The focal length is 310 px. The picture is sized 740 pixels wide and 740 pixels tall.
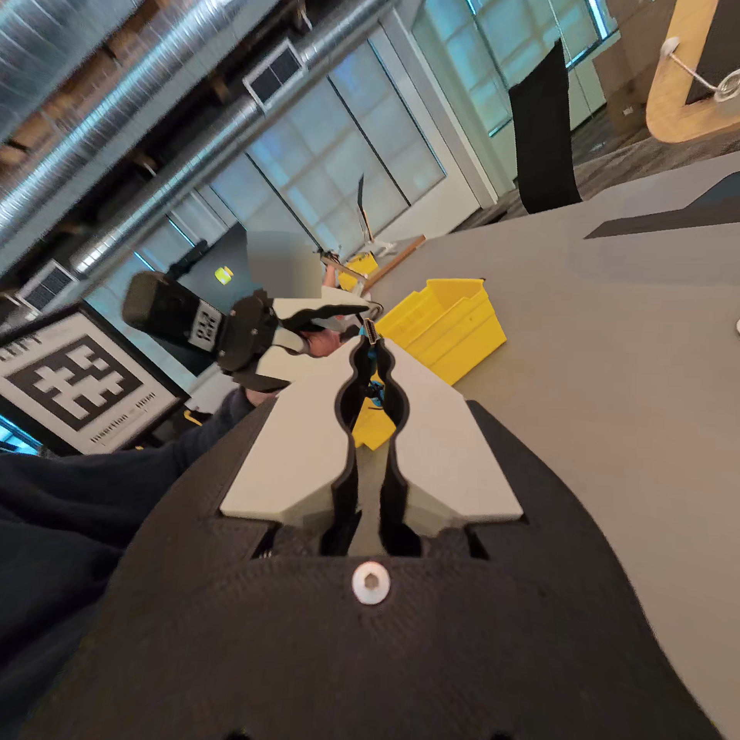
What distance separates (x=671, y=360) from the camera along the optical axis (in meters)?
0.277

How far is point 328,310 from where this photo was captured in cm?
24.5

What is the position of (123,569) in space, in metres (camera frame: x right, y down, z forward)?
(-0.043, 0.035, 0.054)

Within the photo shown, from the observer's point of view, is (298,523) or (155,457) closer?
(298,523)

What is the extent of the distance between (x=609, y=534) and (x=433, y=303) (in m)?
0.477

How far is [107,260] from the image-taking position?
13.395ft

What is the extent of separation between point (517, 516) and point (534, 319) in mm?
469

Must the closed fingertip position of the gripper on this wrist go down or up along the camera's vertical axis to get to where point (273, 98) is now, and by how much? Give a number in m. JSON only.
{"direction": "up", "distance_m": 3.116}

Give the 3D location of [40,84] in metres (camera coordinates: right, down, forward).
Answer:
(-2.047, -1.777, 1.930)

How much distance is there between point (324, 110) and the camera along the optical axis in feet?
14.568

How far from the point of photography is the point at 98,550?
1.032ft

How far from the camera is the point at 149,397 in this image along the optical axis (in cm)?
72.1

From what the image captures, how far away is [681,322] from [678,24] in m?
0.232

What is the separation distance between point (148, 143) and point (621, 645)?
4947 mm

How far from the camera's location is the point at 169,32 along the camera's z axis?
7.556 ft

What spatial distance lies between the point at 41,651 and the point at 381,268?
1903 millimetres

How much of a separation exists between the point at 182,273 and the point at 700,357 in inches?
163.84

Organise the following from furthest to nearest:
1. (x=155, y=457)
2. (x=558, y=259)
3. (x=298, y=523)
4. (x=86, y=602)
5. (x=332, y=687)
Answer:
1. (x=558, y=259)
2. (x=155, y=457)
3. (x=86, y=602)
4. (x=298, y=523)
5. (x=332, y=687)

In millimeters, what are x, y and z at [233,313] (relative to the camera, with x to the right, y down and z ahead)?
(-130, -54, 296)

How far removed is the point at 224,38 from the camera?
2.500m

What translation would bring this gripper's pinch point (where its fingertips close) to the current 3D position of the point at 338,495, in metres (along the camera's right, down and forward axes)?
(-0.008, 0.043, -0.083)

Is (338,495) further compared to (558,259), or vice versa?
(558,259)

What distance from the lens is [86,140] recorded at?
2.452m

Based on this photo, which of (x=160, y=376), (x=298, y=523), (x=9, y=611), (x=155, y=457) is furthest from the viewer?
(x=160, y=376)

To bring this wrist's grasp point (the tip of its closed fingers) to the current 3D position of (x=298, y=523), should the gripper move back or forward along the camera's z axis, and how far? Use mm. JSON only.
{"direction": "back", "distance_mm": 88}

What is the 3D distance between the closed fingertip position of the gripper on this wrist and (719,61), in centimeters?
29.5

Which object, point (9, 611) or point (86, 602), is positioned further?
point (86, 602)
